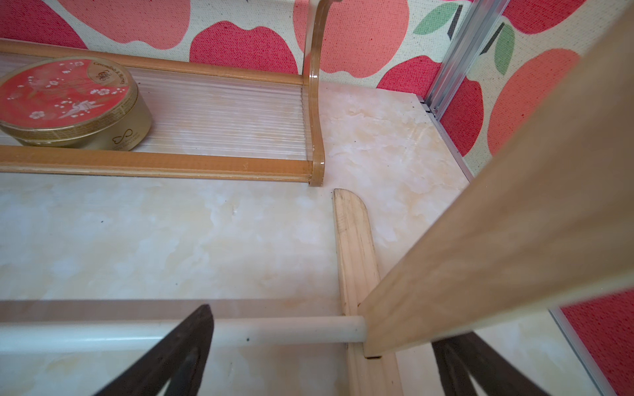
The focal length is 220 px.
Depth estimate for the spot at x=92, y=188, please. Answer in mm. Roughly is fine.
191
please estimate depth for the spot at x=180, y=249
Answer in mm. Roughly is fine.
171
Next: depth of the spot at x=374, y=157 minus depth of the spot at x=352, y=347. Answer in mm. Roughly is fine.
140
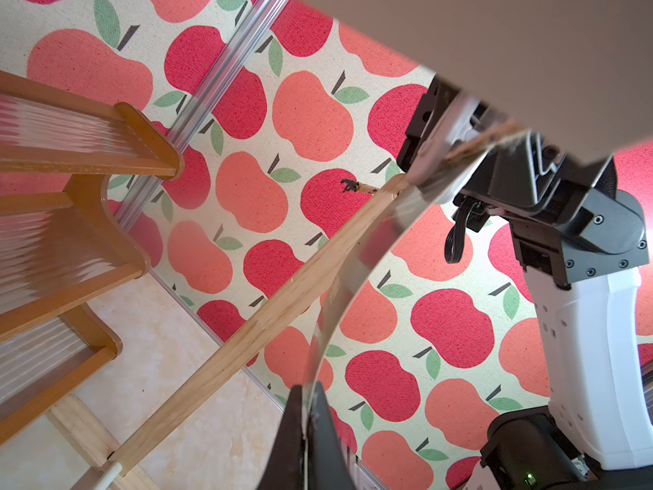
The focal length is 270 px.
Depth estimate for the spot at x=382, y=283, please. Answer in mm. Roughly is fine.
621
please estimate depth for the spot at x=320, y=255
Answer in mm. Roughly is fine.
231
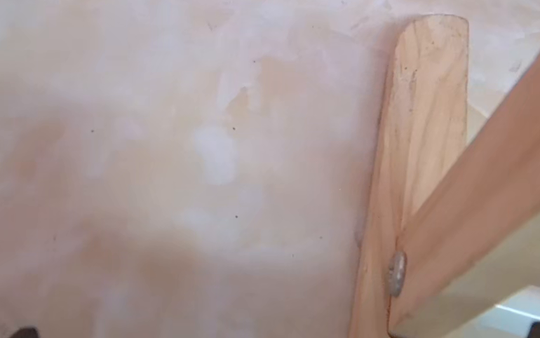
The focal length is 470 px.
Depth estimate for the spot at x=184, y=41, please. Answer in mm. Roughly is fine.
208
please estimate depth for the spot at x=305, y=153
Answer in mm. Roughly is fine.
181
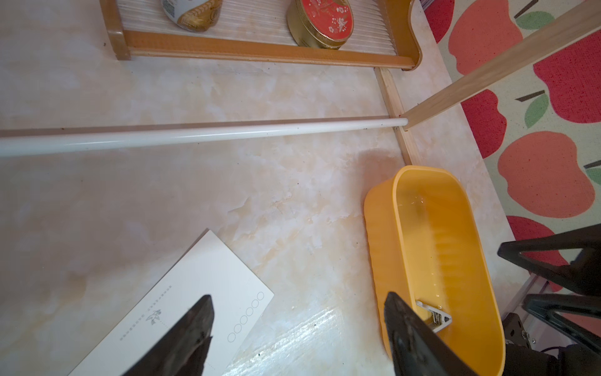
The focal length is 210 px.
Depth estimate for the spot at x=520, y=310, please. Answer in mm. Roughly is fine.
421
please estimate depth for the spot at x=150, y=249
Answer in mm. Roughly is fine.
185
